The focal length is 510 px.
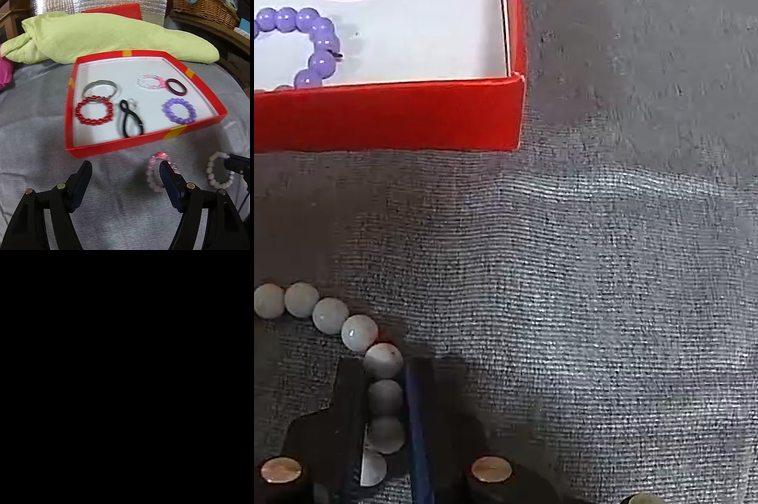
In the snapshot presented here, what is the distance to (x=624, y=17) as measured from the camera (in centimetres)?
19.6

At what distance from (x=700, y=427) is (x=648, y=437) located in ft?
0.052

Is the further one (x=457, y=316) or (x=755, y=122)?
(x=755, y=122)

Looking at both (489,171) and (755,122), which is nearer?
(489,171)

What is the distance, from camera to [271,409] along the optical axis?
0.384 feet

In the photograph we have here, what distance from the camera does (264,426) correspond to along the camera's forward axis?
115 millimetres

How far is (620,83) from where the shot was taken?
176 millimetres

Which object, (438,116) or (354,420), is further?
(438,116)

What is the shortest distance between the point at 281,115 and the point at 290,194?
0.025 meters

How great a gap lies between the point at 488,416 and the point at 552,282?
40 mm

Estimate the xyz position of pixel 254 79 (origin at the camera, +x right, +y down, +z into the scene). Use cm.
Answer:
(-8.9, -6.4, 15.9)

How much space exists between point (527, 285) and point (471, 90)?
5.4 cm

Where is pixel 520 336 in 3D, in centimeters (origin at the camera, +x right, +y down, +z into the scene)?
(0.4, 2.2, 13.1)

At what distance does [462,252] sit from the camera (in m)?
0.140

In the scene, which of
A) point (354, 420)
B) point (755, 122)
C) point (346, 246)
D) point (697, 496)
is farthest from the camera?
point (755, 122)

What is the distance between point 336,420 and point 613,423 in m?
0.070

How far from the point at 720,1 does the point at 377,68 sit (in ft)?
0.572

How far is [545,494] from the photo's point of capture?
0.245 feet

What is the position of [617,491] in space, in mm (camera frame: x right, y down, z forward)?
(31, 60, 116)

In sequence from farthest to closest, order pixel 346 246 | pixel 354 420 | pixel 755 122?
1. pixel 755 122
2. pixel 346 246
3. pixel 354 420

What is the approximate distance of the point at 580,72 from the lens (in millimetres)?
177

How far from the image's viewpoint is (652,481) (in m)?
0.118

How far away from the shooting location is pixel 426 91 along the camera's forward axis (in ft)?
0.425
